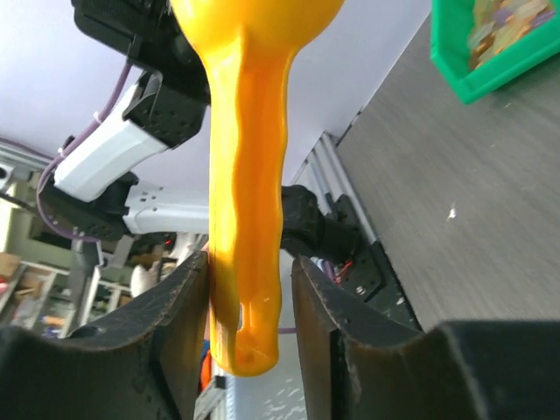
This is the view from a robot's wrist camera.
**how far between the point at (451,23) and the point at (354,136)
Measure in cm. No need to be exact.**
26

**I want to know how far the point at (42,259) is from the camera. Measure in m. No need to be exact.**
3.75

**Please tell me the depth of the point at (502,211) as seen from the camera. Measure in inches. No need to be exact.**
15

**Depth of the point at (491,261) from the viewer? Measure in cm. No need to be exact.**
37

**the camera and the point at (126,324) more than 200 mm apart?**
no

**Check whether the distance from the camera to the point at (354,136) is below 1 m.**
yes

